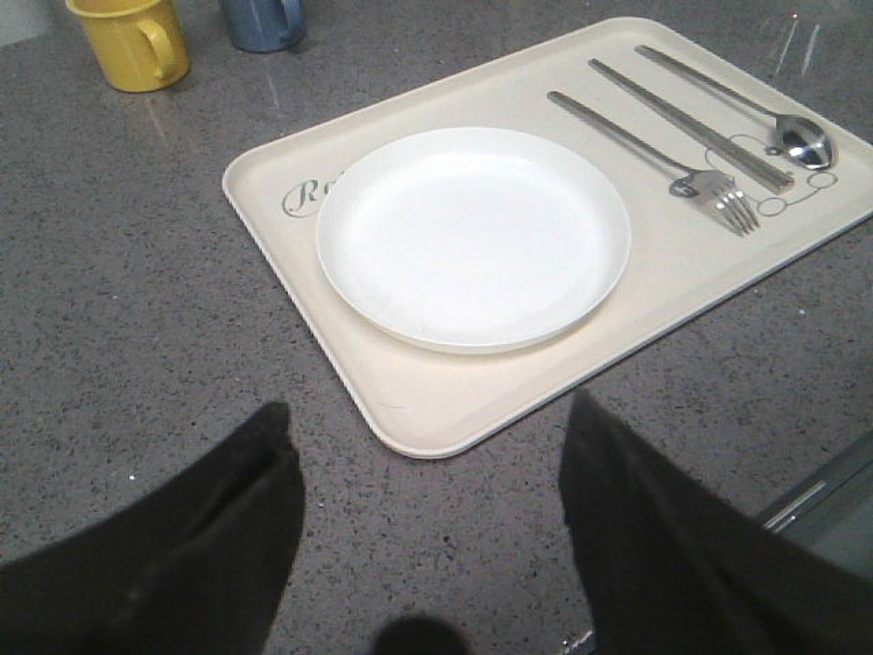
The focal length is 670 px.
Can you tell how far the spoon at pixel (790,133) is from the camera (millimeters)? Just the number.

455

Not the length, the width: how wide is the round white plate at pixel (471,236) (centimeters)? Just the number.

18.0

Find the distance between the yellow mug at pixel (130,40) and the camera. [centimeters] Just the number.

48.9

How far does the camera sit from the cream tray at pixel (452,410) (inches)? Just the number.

13.0

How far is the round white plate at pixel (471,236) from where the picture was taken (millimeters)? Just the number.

407

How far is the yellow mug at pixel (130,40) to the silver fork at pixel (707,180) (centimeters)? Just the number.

41.5

